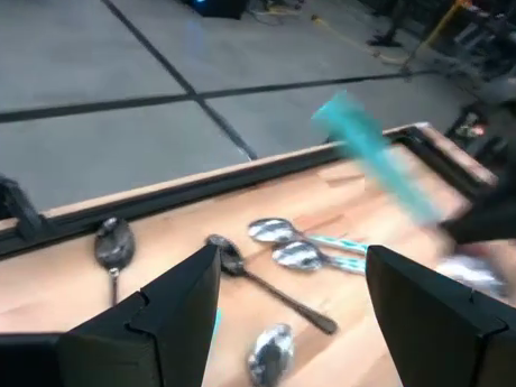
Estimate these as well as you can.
On a centred gripper, which side is a bumper pad against the turquoise handle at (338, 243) least needed, right or left? left
Which would a vertical shutter slit moving right-to-left across the frame expose last, the black spoon at (232, 261) or the turquoise handle? the black spoon
